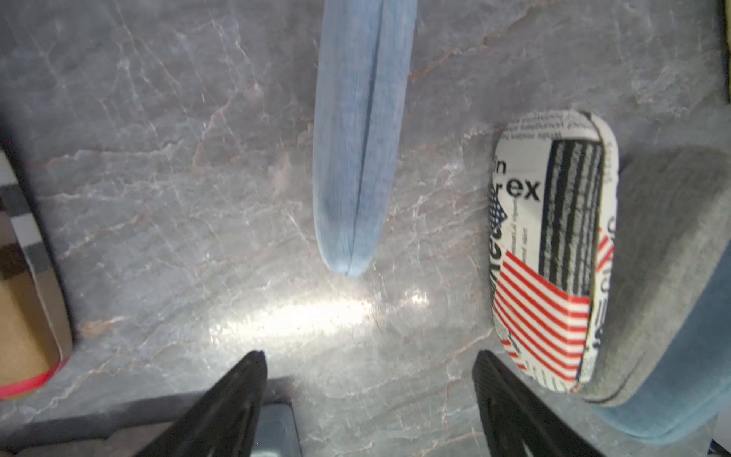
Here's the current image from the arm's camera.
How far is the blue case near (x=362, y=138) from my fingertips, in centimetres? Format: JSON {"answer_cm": 8.3}
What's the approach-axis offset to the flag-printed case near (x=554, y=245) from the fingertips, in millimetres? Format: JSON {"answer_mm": 55}
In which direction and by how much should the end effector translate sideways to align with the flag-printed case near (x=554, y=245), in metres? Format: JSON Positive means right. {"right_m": 0.099}
